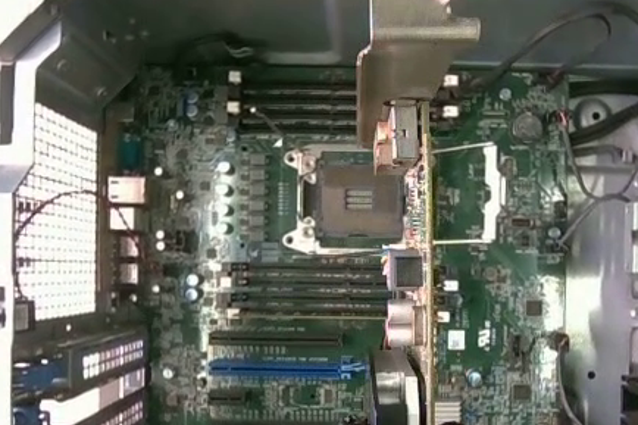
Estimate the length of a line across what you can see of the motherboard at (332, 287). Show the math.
True size ≈ 28.6 cm
Edges: (146, 290), (564, 284)
Apparent size = √((564 - 146)² + (290 - 284)²) = 418 px
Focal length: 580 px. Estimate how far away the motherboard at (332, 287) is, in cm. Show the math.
Depth = focal length × true size / apparent size = 580 × 28.6 / 418 = 39.7 cm
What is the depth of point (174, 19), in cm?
32.7
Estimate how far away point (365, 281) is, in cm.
39.5
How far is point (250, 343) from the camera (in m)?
0.394
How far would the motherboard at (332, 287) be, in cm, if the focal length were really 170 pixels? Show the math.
Depth = focal length × true size / apparent size = 170 × 28.6 / 418 = 11.6 cm
